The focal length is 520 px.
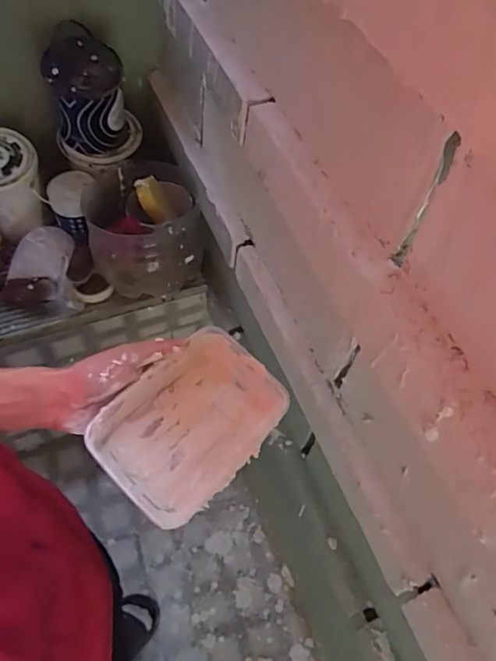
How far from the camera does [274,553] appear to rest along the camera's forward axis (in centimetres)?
142.9

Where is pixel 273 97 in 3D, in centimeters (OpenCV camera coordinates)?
(3.6, -33.1, 73.9)

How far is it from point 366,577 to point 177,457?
58.5 cm

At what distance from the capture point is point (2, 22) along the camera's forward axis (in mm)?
1068

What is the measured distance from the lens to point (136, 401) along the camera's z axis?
1.568 feet

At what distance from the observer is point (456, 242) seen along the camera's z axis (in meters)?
0.492

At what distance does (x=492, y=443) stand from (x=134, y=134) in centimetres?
103.0

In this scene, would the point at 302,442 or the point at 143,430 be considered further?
the point at 302,442

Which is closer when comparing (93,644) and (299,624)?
(93,644)

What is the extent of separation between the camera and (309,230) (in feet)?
2.128

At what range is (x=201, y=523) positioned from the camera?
1453 mm

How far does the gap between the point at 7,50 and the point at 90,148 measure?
0.838ft

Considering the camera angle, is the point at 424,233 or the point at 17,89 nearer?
the point at 424,233

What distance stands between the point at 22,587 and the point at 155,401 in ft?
0.608

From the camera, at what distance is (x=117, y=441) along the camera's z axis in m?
0.473

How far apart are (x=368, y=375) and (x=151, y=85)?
894 millimetres

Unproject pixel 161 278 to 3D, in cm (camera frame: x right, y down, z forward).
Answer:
(-18.1, -10.8, 108.8)

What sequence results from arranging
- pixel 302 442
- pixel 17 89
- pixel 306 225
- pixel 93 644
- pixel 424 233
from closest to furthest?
pixel 93 644 < pixel 424 233 < pixel 306 225 < pixel 302 442 < pixel 17 89

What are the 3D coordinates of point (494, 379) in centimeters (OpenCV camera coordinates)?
(22.9, 4.6, 48.5)

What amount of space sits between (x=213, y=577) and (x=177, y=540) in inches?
5.42

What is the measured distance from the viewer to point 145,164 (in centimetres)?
113.3

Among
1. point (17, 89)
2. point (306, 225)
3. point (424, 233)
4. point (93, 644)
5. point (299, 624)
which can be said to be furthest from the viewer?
point (299, 624)

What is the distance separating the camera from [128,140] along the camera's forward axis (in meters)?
1.185
